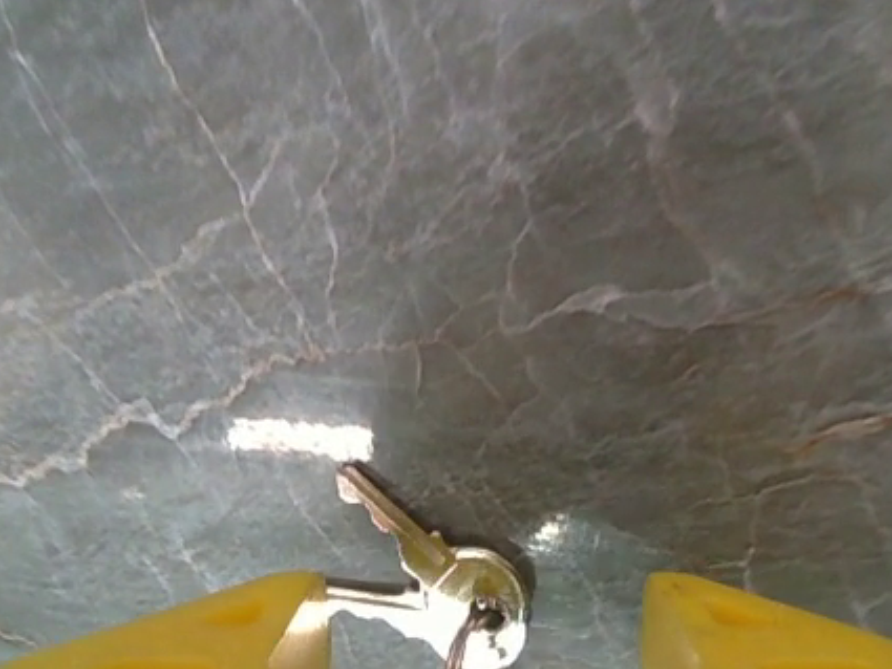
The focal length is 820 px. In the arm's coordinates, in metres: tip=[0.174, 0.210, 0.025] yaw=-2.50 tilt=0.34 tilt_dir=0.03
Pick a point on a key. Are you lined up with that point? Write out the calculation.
Key: at (427, 563)
Where the gripper would land: (511, 555)
Error right in the picture ≈ -0.011 m
Error up in the picture ≈ -0.003 m
Picture right, in the arm's axes = (cos(yaw), sin(yaw)) = (cos(-2.50), sin(-2.50)) = (-0.801, -0.598)
Picture up, in the arm's axes = (-sin(yaw), cos(yaw)) = (0.598, -0.801)
Move = error right × picture right + error up × picture up = -0.011 × (-0.801, -0.598) + (-0.003) × (0.598, -0.801) = (0.007, 0.009) m
Target = tip + move = (0.174, 0.210) + (0.007, 0.009) = (0.181, 0.219) m
Length of the move = √(0.007² + 0.009²) = 0.011 m
Lined up (within 0.02 m)? 0.011 < 0.02, so yes
